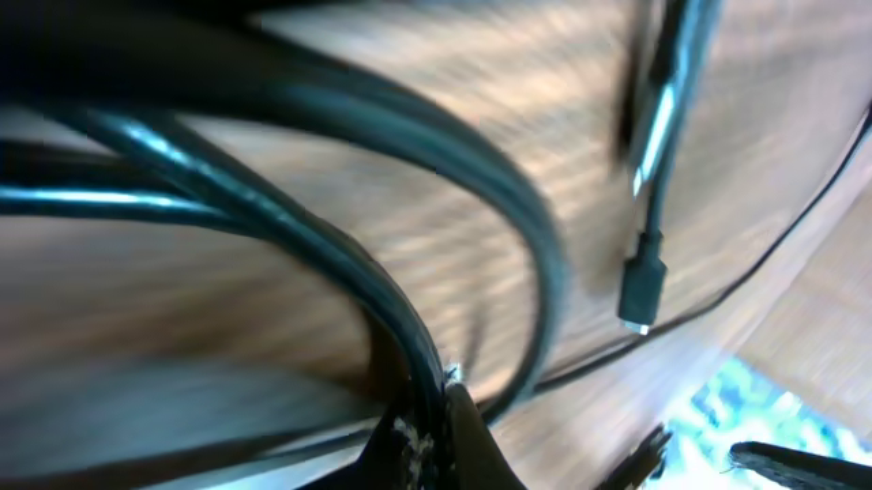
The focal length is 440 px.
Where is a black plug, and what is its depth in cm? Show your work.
Location: (643, 267)
Endpoints: (623, 277), (661, 286)
Size in the image = sqrt((661 - 623)^2 + (286 - 277)^2) = 39 px
Physical size ≈ 1.2 cm
Distance = focal length * physical size / size in the image = 440 * 1.2 / 39 = 13.5 cm
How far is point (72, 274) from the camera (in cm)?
4.3
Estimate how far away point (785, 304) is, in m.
0.78
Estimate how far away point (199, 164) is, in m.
0.04
